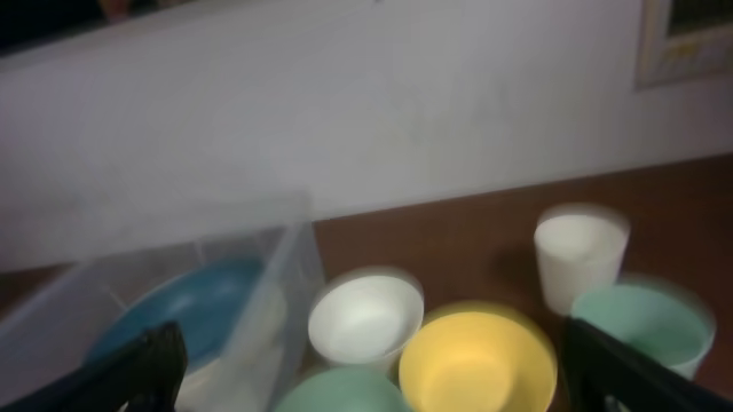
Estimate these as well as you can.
Query: How far is the green bowl at x=347, y=389 from where the picture was taken? In m, please.
Result: Approximately 0.326 m.
Query: Need to align with the green bowl at x=347, y=389: what's my horizontal and vertical correction? In m, please.
Result: Left: 0.015 m / down: 0.213 m.
Query: What is the depth gap between the gripper fingertips and the yellow bowl at x=477, y=362, along the approach direction only? In m, please.
Result: Approximately 0.183 m.
Query: How much lateral travel brings the tool tip in line with the yellow bowl at x=477, y=362? In m, please.
Result: Right: 0.105 m.
